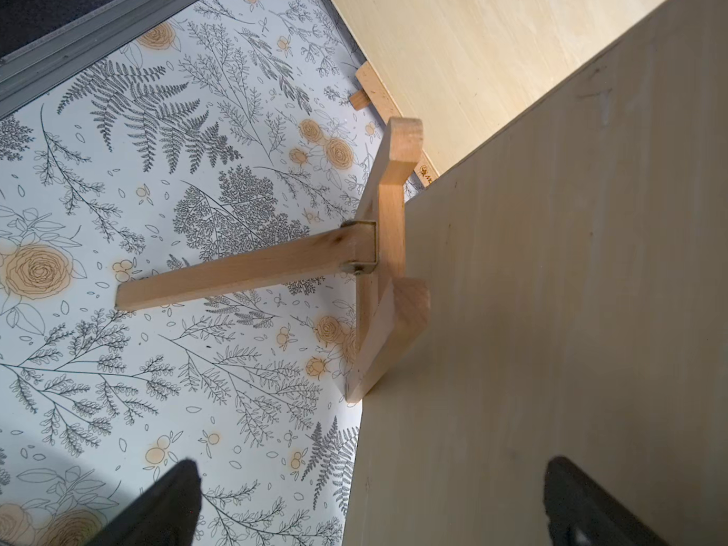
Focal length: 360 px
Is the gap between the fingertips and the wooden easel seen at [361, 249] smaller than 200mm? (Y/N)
Y.
